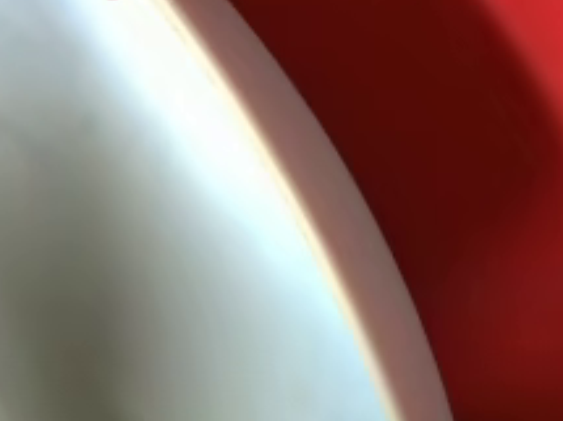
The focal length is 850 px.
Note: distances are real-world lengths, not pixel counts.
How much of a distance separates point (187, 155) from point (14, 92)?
2.9 centimetres

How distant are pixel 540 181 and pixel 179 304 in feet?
0.17

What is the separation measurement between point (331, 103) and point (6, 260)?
0.06 m

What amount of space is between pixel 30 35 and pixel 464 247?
0.199ft

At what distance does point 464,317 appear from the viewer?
0.280 ft

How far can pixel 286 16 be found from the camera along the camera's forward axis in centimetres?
9.2

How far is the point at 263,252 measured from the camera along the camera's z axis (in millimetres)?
99

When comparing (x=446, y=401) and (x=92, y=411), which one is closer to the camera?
(x=446, y=401)

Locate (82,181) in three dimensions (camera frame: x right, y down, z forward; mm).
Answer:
(-24, -3, 115)

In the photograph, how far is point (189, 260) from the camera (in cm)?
10.7

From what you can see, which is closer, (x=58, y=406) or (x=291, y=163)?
(x=291, y=163)

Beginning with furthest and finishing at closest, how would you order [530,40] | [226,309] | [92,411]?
[92,411]
[226,309]
[530,40]

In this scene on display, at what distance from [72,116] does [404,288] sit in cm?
4.8

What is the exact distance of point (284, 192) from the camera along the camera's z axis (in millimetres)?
88

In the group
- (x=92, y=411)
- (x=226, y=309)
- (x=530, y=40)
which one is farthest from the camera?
(x=92, y=411)

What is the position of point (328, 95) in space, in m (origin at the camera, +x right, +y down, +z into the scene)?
(0.005, -0.012, 0.091)

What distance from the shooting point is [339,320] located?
0.09 metres

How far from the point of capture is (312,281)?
0.10m

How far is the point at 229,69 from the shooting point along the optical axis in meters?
0.09

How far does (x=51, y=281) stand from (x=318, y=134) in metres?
0.05

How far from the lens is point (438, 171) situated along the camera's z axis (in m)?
0.08

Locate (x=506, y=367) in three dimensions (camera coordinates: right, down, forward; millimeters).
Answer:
(23, 16, 83)
